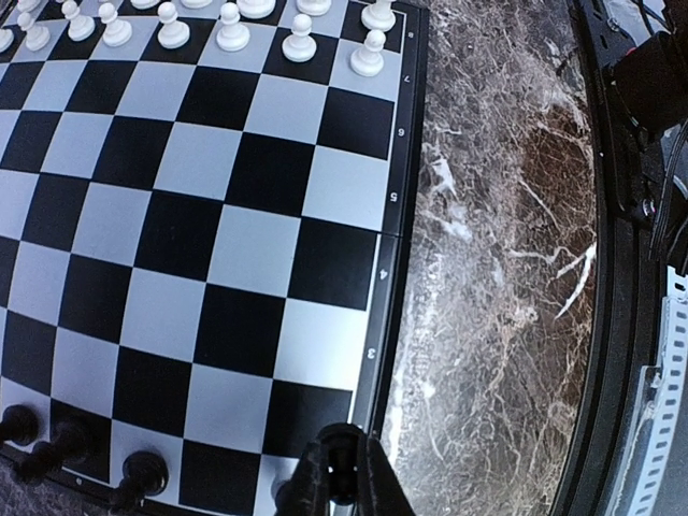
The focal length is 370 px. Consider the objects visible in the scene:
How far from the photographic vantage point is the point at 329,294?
142mm

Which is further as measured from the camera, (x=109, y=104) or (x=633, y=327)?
(x=633, y=327)

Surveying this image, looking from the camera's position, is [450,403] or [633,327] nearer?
[450,403]

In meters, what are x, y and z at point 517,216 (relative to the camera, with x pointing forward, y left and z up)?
(0.178, -0.097, 0.023)

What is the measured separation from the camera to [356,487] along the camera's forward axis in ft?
0.253

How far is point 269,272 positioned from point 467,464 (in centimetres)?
13.4

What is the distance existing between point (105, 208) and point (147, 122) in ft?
0.137

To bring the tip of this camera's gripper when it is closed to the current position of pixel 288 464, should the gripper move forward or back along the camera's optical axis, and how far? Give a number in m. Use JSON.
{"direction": "forward", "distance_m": 0.037}

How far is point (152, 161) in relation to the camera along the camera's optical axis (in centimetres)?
13.9

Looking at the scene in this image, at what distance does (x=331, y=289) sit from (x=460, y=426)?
9.3 centimetres

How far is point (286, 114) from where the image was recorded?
150 millimetres

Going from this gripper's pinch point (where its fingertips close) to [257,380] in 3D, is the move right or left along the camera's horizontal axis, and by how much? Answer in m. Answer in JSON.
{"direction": "left", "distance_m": 0.032}

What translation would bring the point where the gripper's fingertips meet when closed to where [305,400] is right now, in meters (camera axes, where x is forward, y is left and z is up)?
(0.042, 0.014, 0.000)

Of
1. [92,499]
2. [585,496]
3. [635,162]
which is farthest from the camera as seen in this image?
[635,162]

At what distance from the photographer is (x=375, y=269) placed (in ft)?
0.480

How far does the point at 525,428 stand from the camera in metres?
0.162

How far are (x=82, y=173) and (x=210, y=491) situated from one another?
5.70 inches

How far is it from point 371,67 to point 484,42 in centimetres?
10.2

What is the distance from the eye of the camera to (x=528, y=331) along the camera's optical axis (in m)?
0.170

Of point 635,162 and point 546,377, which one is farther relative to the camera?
point 635,162

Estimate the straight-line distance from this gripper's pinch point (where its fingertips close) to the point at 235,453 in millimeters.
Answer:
58

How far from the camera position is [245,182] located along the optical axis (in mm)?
143

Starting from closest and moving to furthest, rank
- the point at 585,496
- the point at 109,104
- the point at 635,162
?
the point at 109,104 < the point at 585,496 < the point at 635,162

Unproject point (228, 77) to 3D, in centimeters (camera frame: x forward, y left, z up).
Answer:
(14.9, 4.8, 8.2)

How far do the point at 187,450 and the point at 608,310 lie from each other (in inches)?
9.30

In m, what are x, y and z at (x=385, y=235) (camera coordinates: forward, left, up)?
(0.149, -0.021, 0.009)

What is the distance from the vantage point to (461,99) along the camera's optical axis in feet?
0.606
